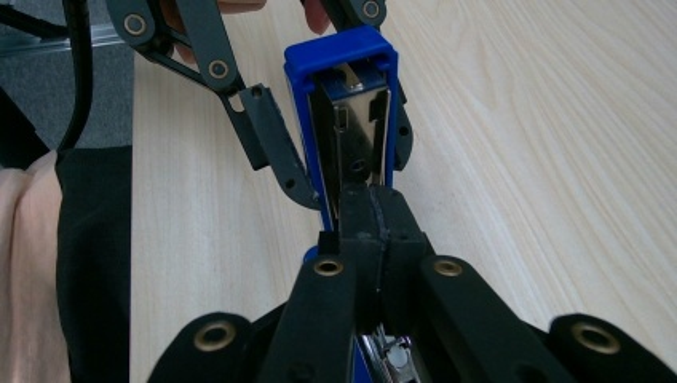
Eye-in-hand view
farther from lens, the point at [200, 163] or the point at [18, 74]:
The point at [18, 74]
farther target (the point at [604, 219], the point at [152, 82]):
The point at [152, 82]
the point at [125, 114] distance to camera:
38.5 inches
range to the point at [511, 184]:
8.5 inches
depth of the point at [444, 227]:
7.9 inches
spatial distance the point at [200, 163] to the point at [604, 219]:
9.8 inches
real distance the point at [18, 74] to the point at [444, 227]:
56.6 inches
